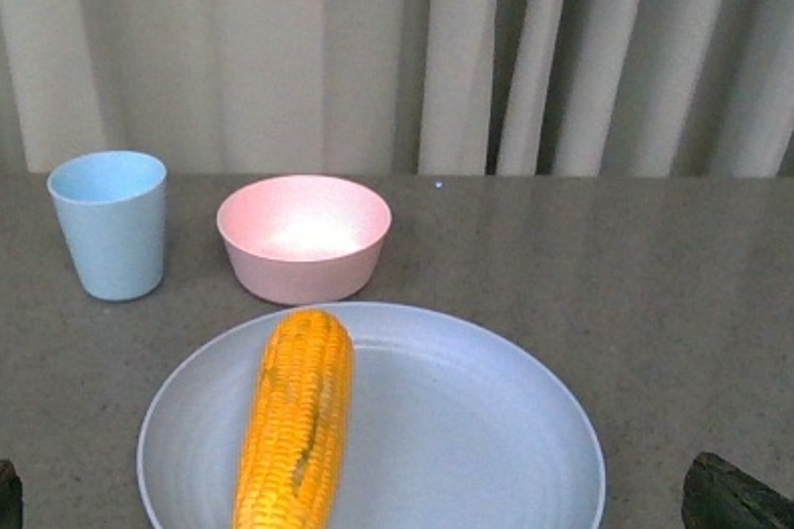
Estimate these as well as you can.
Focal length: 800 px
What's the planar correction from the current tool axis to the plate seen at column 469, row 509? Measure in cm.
Go 8.1 centimetres right and 21.4 centimetres down.
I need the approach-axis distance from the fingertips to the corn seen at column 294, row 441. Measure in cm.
20.9 centimetres from the fingertips.
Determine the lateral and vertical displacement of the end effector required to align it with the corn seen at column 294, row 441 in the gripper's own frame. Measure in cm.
It's 0.4 centimetres left and 17.0 centimetres down in the gripper's frame.
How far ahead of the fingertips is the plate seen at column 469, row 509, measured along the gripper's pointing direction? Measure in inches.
8.3 inches in the pointing direction.
